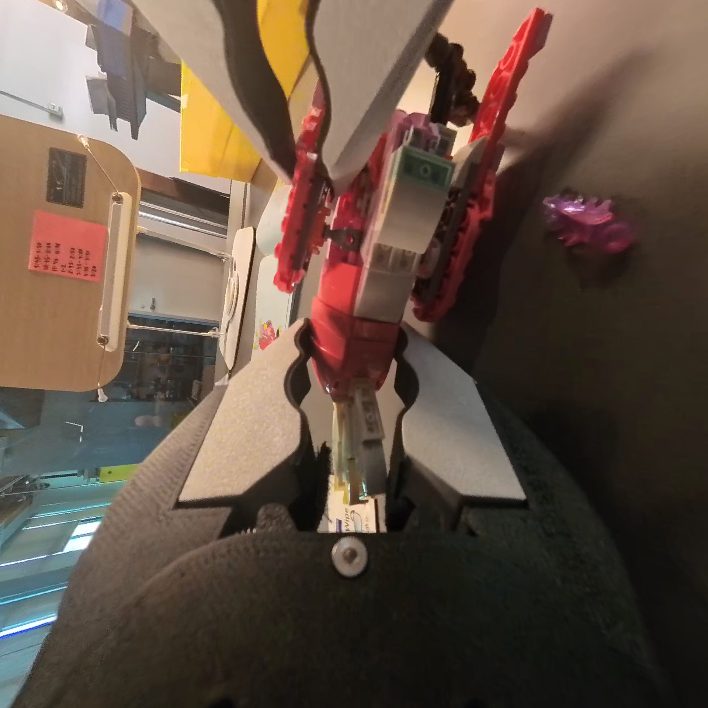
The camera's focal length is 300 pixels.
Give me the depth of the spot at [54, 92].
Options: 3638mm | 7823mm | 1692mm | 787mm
3638mm
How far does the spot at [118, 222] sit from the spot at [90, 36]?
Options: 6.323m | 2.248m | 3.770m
2.248m
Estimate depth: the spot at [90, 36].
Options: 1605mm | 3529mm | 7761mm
1605mm
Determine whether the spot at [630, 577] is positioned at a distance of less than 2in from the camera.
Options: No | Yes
No
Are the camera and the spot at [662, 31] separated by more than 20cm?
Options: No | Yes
No
